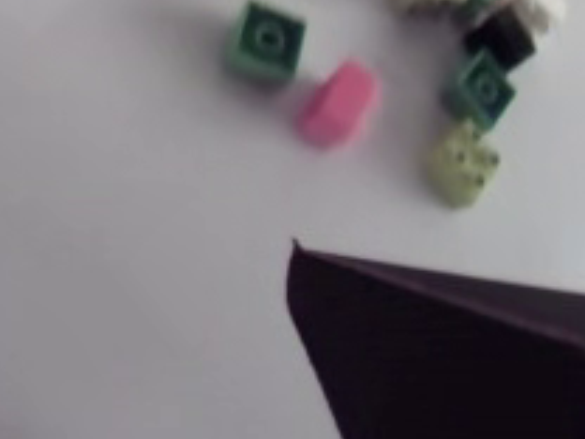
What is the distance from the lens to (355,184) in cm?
31.5

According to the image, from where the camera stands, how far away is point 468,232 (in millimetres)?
336

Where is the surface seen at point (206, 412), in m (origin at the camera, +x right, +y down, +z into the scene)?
(-0.033, 0.085, 0.272)

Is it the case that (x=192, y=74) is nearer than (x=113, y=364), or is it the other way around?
(x=113, y=364)

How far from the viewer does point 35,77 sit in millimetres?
265

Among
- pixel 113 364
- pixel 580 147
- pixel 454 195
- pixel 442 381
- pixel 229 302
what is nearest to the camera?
pixel 442 381

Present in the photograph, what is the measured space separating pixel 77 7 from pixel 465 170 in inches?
8.21

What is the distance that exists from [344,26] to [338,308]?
0.848 feet

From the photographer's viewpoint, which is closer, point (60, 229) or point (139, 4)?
point (60, 229)

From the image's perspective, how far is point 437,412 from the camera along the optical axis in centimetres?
7.4

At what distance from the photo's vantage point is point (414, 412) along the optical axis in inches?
3.10

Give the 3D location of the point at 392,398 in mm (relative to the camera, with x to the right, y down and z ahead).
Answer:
(14, 24, 84)

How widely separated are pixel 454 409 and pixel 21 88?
0.820ft

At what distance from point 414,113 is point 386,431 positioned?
269mm

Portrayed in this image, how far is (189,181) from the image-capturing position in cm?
28.4

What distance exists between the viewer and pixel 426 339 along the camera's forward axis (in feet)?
0.25

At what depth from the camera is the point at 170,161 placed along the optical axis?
0.927 ft

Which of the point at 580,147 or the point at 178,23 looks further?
the point at 580,147

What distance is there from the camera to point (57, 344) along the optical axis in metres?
0.25

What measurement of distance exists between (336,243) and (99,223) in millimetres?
111

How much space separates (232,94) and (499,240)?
6.62 inches

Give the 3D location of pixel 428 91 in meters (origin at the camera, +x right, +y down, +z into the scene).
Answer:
(0.077, -0.066, 0.341)

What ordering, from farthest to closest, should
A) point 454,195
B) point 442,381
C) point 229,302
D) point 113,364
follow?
1. point 454,195
2. point 229,302
3. point 113,364
4. point 442,381
